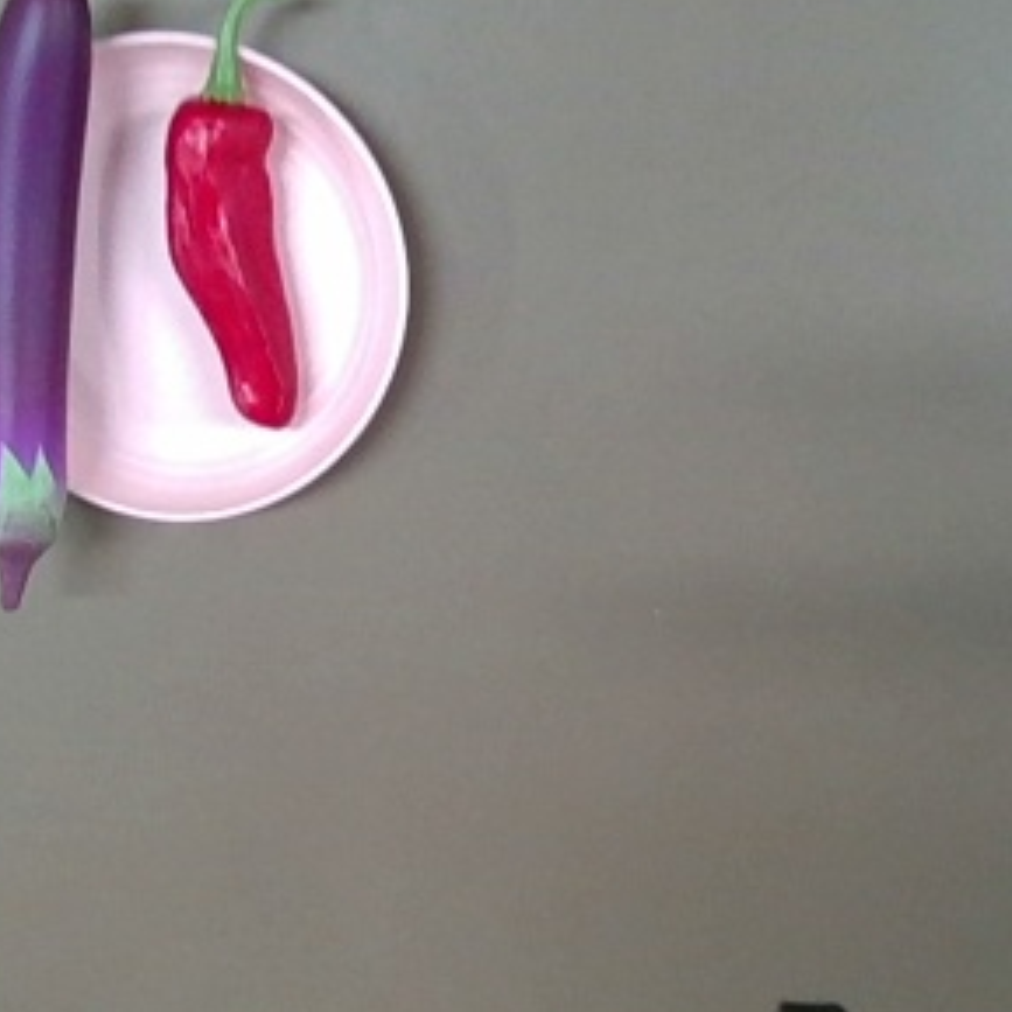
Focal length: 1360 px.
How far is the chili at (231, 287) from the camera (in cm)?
53.4
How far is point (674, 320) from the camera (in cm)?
57.5
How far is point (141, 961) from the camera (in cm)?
66.3
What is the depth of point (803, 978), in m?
0.646
